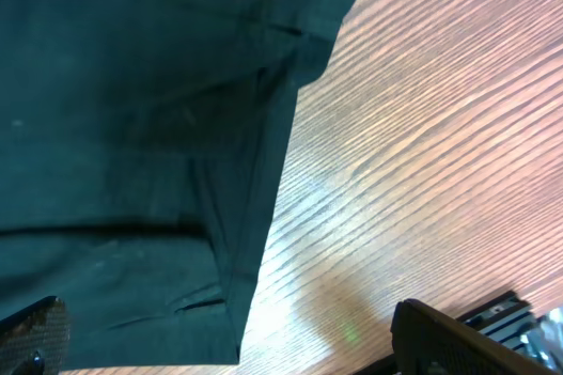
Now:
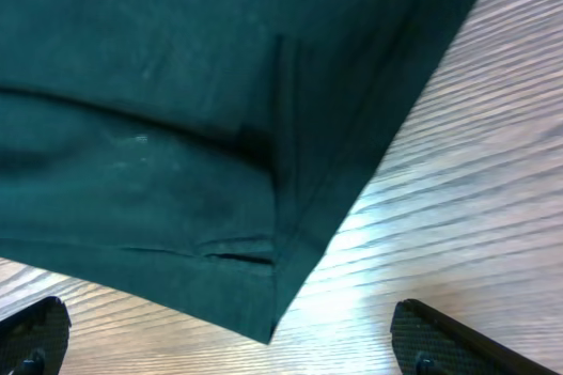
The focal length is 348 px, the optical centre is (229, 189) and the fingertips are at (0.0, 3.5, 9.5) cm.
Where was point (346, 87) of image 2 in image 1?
[239, 175]
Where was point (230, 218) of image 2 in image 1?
[185, 279]
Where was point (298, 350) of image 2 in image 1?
[261, 363]
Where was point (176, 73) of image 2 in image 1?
[127, 192]
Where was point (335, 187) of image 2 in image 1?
[250, 235]
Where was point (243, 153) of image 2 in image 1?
[185, 232]
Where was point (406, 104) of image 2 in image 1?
[276, 176]
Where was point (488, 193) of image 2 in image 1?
[338, 213]
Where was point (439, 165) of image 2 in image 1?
[306, 205]
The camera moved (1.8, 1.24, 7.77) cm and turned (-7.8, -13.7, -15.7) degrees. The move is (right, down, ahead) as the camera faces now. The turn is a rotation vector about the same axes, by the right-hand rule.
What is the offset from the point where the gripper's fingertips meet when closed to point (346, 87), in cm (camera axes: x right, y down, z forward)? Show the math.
Match in image 1: (239, 175)
Lens distortion: small
Without the rotation = (239, 175) rotated by (7.8, 13.7, 15.7) degrees = (335, 141)
Parallax in y = 141 - 87 = 54 px
Pixels from centre = 141 - 189 = -48 px
Depth = (focal length * move down - pixels from centre * move ahead) / parallax = (348 * 1.24 - (-48) * 7.77) / 54 = (431.52 - (-372.96)) / 54 = 804.48 / 54 = 14.9 cm
Right of the camera = (x - centre x) * depth / focal length = (346 - 229) * 14.9 / 348 = 5.0 cm
Down from the camera = (y - centre y) * depth / focal length = (87 - 189) * 14.9 / 348 = -4.4 cm
From the fingertips = (right, down, depth) - fingertips = (5.0, -4.4, 14.9) - (0.0, 3.5, 9.5) = (5.0, -7.9, 5.4) cm
Between the fingers? no
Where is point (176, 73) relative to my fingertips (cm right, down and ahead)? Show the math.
Match in image 1: (127, 192)
Lens distortion: small
Without the rotation = (127, 192) rotated by (7.8, 13.7, 15.7) degrees = (221, 130)
Parallax in y = 130 - 73 = 57 px
Pixels from centre = 130 - 189 = -59 px
Depth = (focal length * move down - pixels from centre * move ahead) / parallax = (348 * 1.24 - (-59) * 7.77) / 57 = (431.52 - (-458.43)) / 57 = 889.95 / 57 = 15.6 cm
Right of the camera = (x - centre x) * depth / focal length = (176 - 229) * 15.6 / 348 = -2.4 cm
Down from the camera = (y - centre y) * depth / focal length = (73 - 189) * 15.6 / 348 = -5.2 cm
From the fingertips = (right, down, depth) - fingertips = (-2.4, -5.2, 15.6) - (0.0, 3.5, 9.5) = (-2.4, -8.7, 6.1) cm
Between the fingers? no
